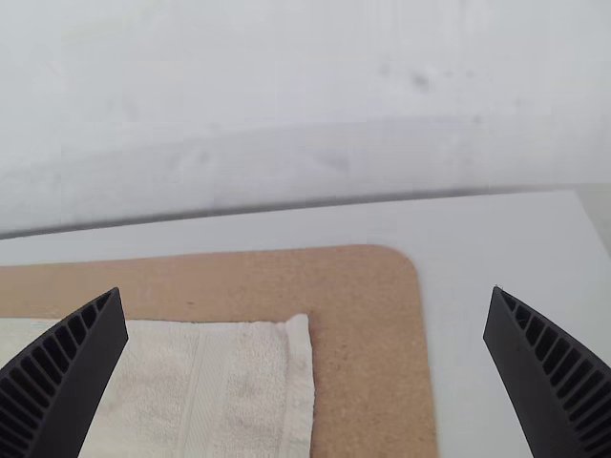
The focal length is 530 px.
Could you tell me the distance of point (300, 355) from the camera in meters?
0.37

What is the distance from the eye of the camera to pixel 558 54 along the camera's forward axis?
2.087 ft

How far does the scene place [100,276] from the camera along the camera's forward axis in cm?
45.7

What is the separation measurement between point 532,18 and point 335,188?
1.365 feet

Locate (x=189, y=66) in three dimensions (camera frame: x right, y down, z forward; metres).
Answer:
(-0.170, -0.242, 0.677)

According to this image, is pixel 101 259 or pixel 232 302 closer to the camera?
pixel 232 302

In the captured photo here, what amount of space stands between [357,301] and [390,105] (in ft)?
1.33

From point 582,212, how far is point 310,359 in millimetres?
297

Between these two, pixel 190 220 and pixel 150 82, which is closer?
pixel 190 220

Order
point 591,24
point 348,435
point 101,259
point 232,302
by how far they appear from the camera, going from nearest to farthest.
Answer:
point 348,435 → point 232,302 → point 101,259 → point 591,24

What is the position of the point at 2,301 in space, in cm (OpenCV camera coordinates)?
(-31.7, 6.3, 44.6)

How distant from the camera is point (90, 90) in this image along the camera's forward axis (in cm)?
69.7

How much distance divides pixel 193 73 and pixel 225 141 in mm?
125

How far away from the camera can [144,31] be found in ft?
2.08

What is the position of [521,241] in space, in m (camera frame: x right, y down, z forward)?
(0.183, 0.001, 0.428)

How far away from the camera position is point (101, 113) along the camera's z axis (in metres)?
0.73

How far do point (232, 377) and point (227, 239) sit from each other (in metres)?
0.15

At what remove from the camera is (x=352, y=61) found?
0.67 metres

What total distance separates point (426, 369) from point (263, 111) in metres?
0.49

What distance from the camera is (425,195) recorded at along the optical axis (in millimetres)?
838

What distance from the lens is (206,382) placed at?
1.181 ft

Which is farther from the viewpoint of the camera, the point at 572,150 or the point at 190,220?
the point at 572,150

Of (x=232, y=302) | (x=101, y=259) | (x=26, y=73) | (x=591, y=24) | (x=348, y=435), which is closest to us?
(x=348, y=435)
